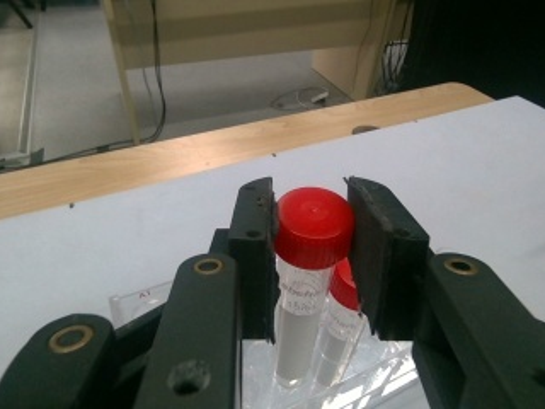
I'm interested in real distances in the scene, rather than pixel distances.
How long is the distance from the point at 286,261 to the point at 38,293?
234 mm

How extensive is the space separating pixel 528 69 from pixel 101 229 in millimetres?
1159

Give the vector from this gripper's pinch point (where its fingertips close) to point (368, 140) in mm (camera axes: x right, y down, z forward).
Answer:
(101, -75, 314)

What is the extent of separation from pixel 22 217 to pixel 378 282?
12.87 inches

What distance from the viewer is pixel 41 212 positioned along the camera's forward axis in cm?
31.5

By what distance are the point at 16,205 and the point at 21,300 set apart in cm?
13.5

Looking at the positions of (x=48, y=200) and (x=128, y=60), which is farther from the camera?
(x=128, y=60)

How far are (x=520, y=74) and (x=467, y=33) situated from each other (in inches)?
9.60

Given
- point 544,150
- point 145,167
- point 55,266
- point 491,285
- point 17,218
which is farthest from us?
point 544,150

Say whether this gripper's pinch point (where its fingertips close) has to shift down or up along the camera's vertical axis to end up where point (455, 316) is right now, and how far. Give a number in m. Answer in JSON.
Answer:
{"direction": "down", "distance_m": 0.016}

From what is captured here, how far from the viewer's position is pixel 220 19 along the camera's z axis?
1.38 metres

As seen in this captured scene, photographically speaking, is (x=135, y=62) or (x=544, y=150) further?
(x=135, y=62)

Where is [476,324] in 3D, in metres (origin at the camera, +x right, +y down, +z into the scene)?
(0.032, 0.019, 0.057)

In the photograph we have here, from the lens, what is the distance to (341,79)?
2.03 meters

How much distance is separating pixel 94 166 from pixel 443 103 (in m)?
0.49

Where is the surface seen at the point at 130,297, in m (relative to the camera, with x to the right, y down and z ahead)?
(-0.098, 0.064, 0.253)

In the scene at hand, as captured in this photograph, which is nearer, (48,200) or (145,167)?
(48,200)

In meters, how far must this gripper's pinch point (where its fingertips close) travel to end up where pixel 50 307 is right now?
0.22

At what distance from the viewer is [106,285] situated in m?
0.27

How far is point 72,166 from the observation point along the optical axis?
1.299 ft

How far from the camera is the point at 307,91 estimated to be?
207.4cm

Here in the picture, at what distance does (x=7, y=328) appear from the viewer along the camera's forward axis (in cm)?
23.6

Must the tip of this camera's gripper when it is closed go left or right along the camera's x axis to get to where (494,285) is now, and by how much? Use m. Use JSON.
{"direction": "right", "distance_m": 0.030}

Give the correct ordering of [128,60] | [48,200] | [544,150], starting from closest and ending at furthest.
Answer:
[48,200] < [544,150] < [128,60]

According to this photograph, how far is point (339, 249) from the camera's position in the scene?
98 mm

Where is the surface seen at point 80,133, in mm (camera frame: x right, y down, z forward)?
(-858, -317, 1649)

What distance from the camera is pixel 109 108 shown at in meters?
1.83
